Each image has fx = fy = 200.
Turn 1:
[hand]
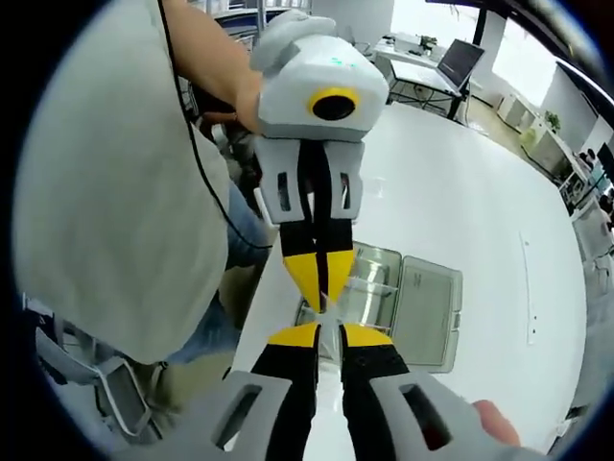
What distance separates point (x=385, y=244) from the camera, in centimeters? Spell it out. Thirty-three centimetres
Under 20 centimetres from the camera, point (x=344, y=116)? Yes
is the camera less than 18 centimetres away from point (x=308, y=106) Yes
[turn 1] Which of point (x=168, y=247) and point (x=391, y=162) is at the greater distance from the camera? Point (x=391, y=162)
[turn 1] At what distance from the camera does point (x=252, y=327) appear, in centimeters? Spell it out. Twenty-six centimetres
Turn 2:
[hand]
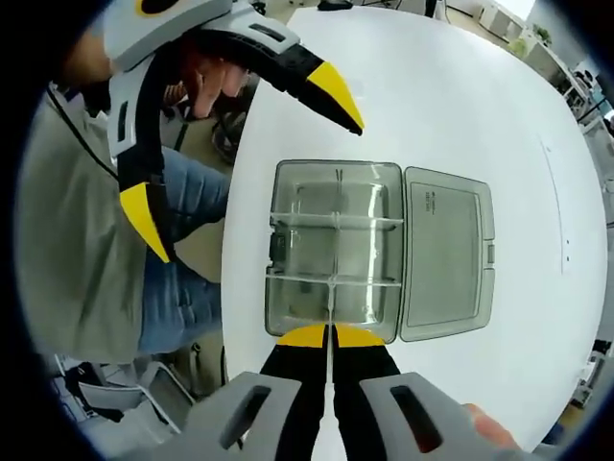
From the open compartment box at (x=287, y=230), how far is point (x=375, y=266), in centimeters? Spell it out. Ten centimetres
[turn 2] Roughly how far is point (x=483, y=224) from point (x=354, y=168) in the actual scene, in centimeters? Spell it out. Sixteen centimetres
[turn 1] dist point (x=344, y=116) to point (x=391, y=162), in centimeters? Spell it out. Thirty-seven centimetres
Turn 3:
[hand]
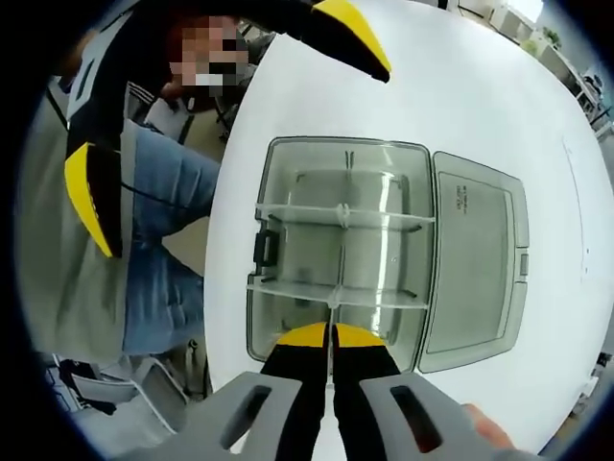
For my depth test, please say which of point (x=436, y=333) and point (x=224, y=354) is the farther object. Point (x=224, y=354)
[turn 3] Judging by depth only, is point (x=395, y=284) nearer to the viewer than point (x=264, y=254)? No
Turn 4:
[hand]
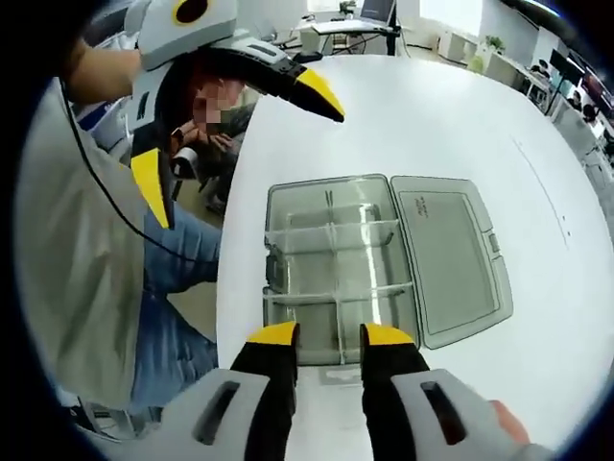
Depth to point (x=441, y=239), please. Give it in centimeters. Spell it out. Eighteen centimetres
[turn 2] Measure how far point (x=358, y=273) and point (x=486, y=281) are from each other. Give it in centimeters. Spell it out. Fifteen centimetres
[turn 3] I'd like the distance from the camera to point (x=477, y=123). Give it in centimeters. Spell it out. Sixteen centimetres
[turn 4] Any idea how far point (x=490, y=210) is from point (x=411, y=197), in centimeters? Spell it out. Fourteen centimetres
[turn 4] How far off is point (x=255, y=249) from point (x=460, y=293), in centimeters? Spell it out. Twenty-two centimetres
